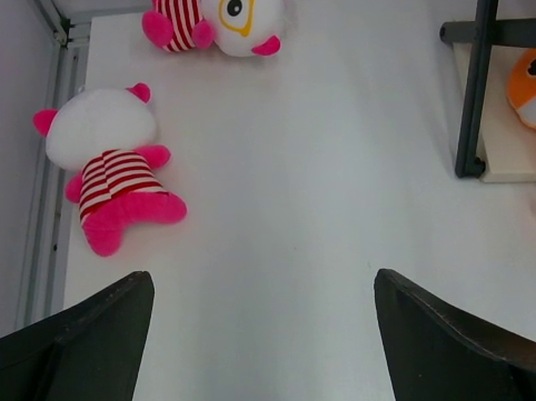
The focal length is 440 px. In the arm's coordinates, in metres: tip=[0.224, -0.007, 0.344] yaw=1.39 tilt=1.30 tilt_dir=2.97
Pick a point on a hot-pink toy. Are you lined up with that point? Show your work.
Hot-pink toy: pixel (109, 164)
Spot straight below the gripper: (280, 376)
Offset right in the picture ≈ -0.182 m
Offset up in the picture ≈ 0.213 m
Picture right, in the arm's axes = (cos(yaw), sin(yaw)) = (cos(1.39), sin(1.39)) = (0.180, 0.984)
Picture up, in the arm's axes = (-sin(yaw), cos(yaw)) = (-0.984, 0.180)
Move = offset right · picture right + offset up · picture up = -0.182 · (0.180, 0.984) + 0.213 · (-0.984, 0.180) = (-0.242, -0.141) m
Goal = tip + move = (0.224, -0.007) + (-0.242, -0.141) = (-0.018, -0.148) m
Length of the move = √((-0.242)² + (-0.141)²) = 0.280 m
Lined up (within 0.02 m)? 0.280 ≥ 0.02, so no
